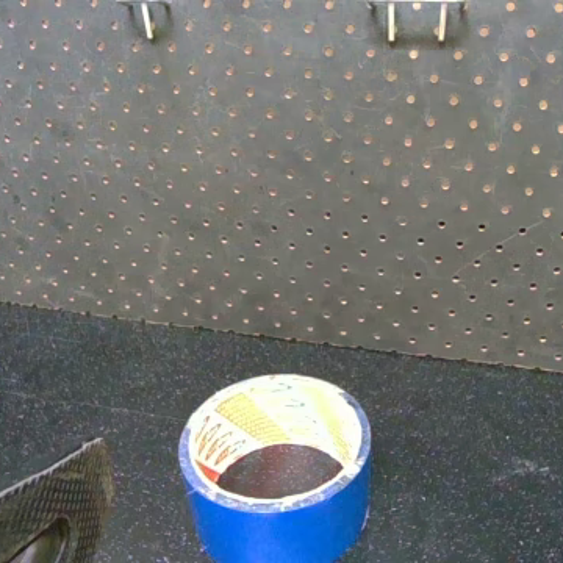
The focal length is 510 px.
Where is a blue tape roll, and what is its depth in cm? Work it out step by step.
Location: (301, 529)
Opposite edges: (182, 469), (369, 469)
Span in pixels = 369 - 182 = 187 px
Real span ≈ 8.7 cm
Distance = focal length * real span / span in pixels = 510 * 8.7 / 187 = 23.7 cm
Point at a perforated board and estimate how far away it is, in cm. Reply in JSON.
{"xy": [545, 194], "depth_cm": 31.7}
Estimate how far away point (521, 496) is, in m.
0.278
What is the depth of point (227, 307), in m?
0.403
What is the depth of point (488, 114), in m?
0.304
